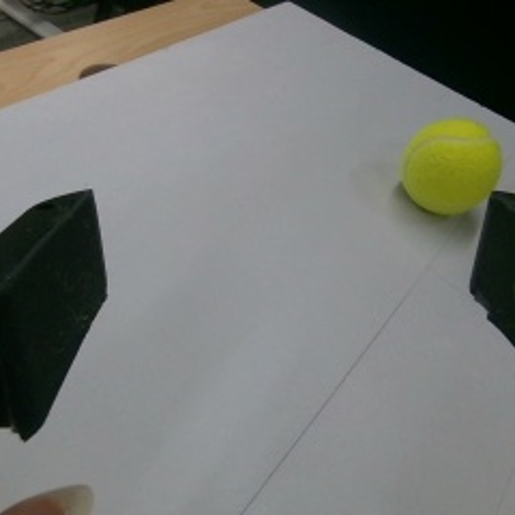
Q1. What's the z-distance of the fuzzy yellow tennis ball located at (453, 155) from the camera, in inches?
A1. It's 12.0 in away.

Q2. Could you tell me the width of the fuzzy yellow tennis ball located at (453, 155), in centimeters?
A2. Best guess: 6.4 cm.

